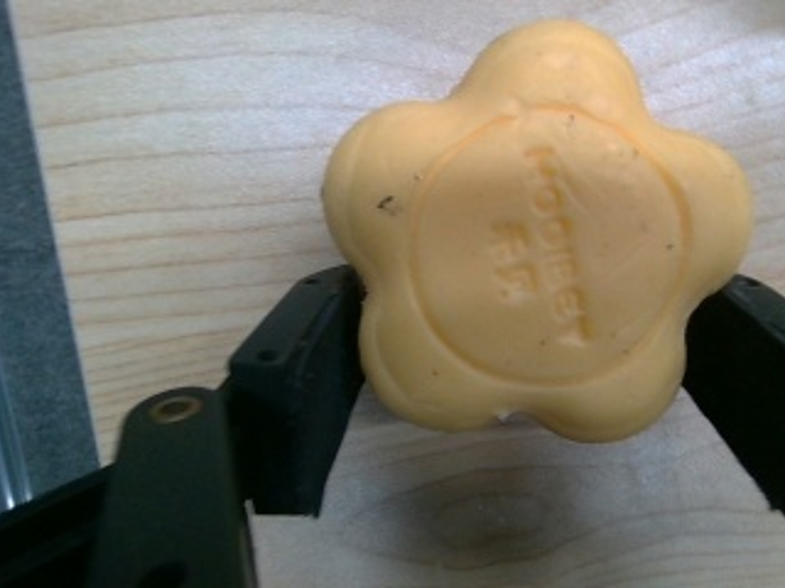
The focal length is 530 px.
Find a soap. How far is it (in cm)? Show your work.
Location: (538, 216)
Endpoints: (385, 109), (673, 396)
Size in the image = sqrt((673 - 385)**2 + (396 - 109)**2) = 407 px
Actual size ~ 5.3 cm
Distance from the camera = focal length * actual size / size in the image = 530 * 5.3 / 407 = 6.9 cm
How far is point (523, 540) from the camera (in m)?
0.11
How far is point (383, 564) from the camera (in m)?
0.11
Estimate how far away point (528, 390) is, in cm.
7.7
